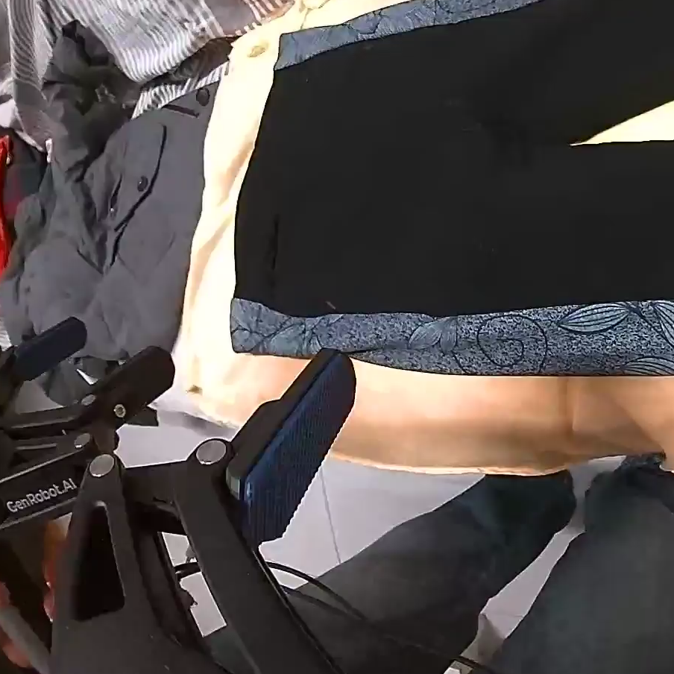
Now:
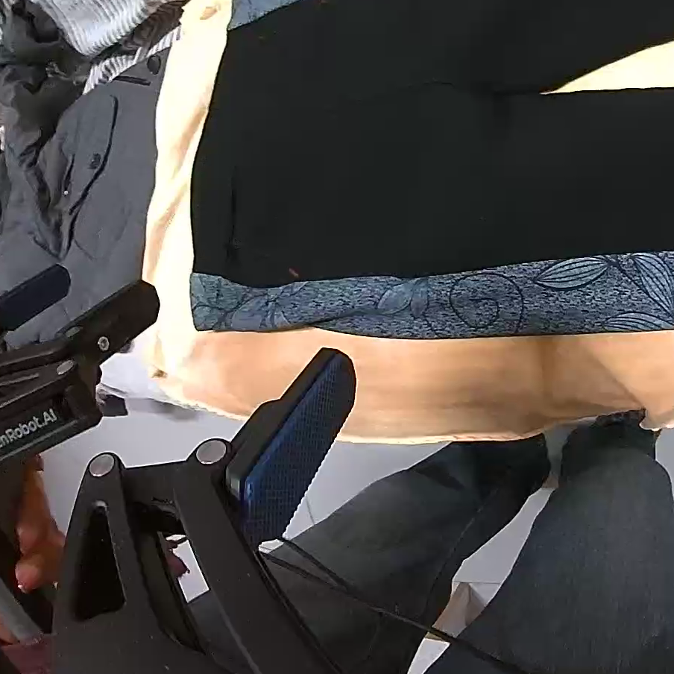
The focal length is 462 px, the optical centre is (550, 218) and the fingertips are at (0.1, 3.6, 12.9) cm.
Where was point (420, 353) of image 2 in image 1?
[447, 387]
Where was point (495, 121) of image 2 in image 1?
[525, 170]
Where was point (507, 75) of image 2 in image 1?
[536, 124]
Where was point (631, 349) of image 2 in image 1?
[650, 392]
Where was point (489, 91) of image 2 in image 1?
[518, 139]
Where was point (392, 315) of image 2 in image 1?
[422, 350]
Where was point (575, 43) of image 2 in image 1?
[604, 93]
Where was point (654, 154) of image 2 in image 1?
out of view
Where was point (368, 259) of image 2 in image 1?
[402, 297]
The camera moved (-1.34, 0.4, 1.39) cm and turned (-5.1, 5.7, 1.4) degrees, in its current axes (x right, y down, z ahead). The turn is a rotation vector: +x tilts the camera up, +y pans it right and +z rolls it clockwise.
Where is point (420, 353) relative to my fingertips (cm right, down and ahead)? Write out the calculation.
Same point in image 1: (447, 387)
Lens distortion: too large to triangulate
Estimated depth ≈ 31.4 cm
Right of the camera ≈ -9.5 cm
Down from the camera ≈ 9.7 cm
From the fingertips = (right, down, depth) - fingertips = (-9.5, 9.7, 31.4) - (0.1, 3.6, 12.9) = (-9.6, 6.1, 18.5) cm
Would closing now pinch that exact spot? no
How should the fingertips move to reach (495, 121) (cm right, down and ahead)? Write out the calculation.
Same point in image 1: (525, 170)
Lens distortion: too large to triangulate
Estimated depth ≈ 31.4 cm
Right of the camera ≈ -3.9 cm
Down from the camera ≈ -6.7 cm
From the fingertips = (right, down, depth) - fingertips = (-3.9, -6.7, 31.4) - (0.1, 3.6, 12.9) = (-4.0, -10.3, 18.5) cm
Would closing now pinch that exact spot? no
